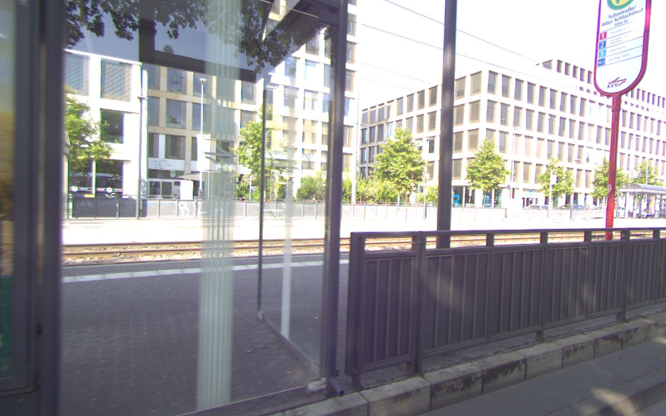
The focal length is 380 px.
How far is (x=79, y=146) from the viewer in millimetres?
1633

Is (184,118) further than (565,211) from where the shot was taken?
Yes

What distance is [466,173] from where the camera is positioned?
1674 inches

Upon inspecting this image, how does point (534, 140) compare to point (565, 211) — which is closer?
point (565, 211)

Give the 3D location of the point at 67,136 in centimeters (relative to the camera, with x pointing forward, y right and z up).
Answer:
(163, -112, 29)

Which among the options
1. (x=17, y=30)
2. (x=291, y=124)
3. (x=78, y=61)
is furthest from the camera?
(x=291, y=124)

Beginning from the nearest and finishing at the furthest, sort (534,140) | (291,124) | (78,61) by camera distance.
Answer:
(78,61)
(291,124)
(534,140)

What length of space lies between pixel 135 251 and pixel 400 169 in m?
27.6

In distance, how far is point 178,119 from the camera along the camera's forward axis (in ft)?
139

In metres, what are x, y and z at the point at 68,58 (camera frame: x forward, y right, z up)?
(1.61, -1.11, 0.60)

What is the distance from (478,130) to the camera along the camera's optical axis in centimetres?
5015

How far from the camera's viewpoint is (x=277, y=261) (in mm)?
5887

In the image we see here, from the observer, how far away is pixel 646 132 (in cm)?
7218

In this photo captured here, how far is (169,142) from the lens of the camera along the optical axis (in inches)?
1663

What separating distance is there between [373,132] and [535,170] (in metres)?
31.2

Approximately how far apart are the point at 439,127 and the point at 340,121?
2.96ft

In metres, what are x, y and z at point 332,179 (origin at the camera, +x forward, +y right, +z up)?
(2.26, 0.00, 0.16)

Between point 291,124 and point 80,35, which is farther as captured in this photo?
point 291,124

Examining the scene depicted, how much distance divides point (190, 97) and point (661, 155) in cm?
10117

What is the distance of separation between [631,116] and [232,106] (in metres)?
89.2

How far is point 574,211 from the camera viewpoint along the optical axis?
30.0 meters

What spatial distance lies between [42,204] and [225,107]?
89 centimetres

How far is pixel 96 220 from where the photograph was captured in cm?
165
